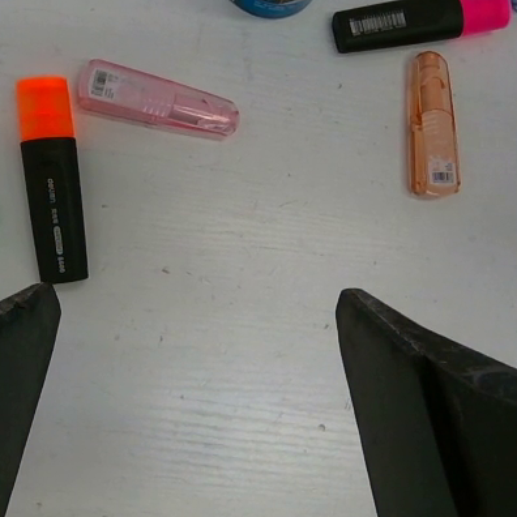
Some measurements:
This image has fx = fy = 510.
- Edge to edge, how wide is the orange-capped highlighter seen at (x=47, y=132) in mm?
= 25
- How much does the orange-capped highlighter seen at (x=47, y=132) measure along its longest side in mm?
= 104
